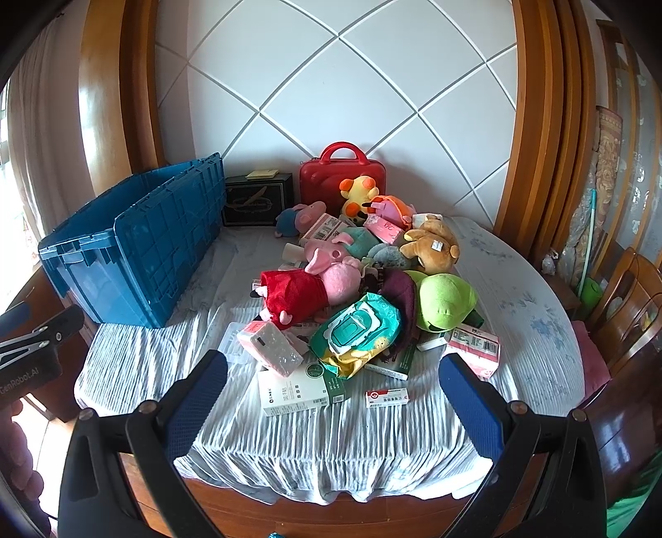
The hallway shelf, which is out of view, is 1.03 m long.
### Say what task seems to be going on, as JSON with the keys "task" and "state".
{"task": "sorting or packing items from the table into a bin", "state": "items still piled on the table"}

### Say the depth of the point at (147, 345). [mm] A rough figure will do.
490 millimetres

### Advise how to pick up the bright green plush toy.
Grip its soft body gently

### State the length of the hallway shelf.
1.03 m

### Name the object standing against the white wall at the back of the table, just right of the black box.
a red case with a handle

